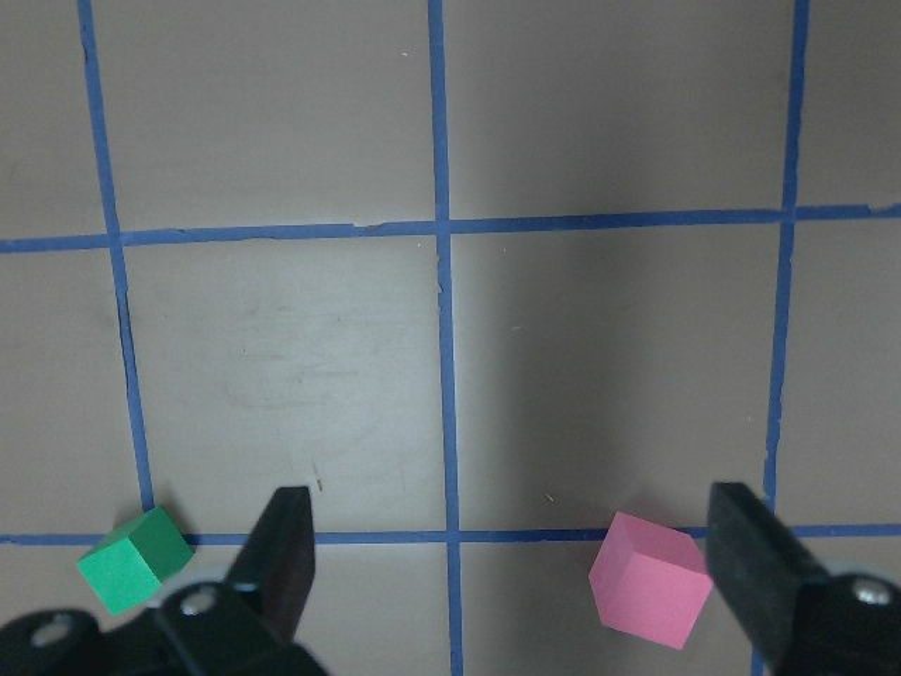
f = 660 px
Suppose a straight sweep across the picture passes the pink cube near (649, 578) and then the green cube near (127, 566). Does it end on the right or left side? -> left
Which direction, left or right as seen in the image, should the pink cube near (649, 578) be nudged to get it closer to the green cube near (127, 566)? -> left
